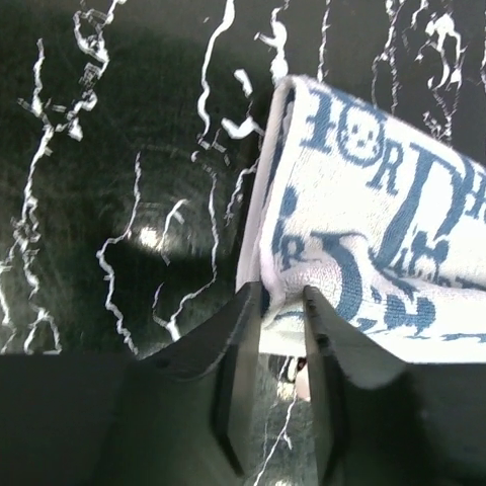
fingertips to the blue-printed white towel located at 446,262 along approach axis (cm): 5.9
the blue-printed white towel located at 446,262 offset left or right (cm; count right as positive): +9.3
